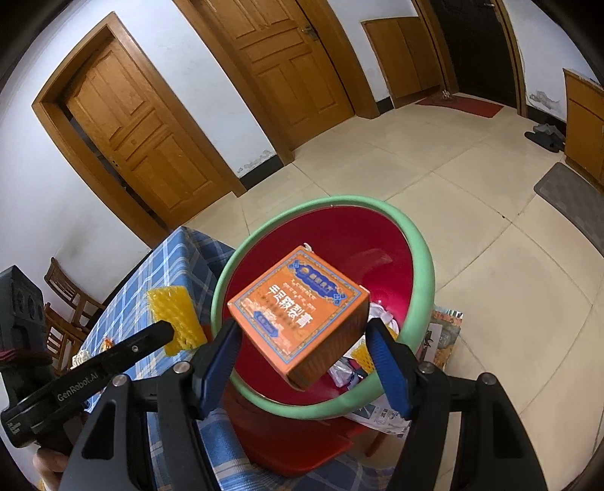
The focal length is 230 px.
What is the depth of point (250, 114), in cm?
137.7
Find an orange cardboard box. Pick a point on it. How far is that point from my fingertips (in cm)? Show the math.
Where the fingertips would meet: at (304, 326), depth: about 12.9 cm
Orange cardboard box: at (302, 313), depth: about 9.5 cm
Forward = object depth - fingertip depth = 9.5 - 12.9 = -3.4 cm
Right of the fingertips: about -0.1 cm
Down from the fingertips: about -1.5 cm
Distance = sqrt(forward^2 + right^2 + down^2) = sqrt((-3.4)^2 + (-0.1)^2 + (-1.5)^2) = 3.7 cm
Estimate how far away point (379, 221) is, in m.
0.234
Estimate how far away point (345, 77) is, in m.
1.511
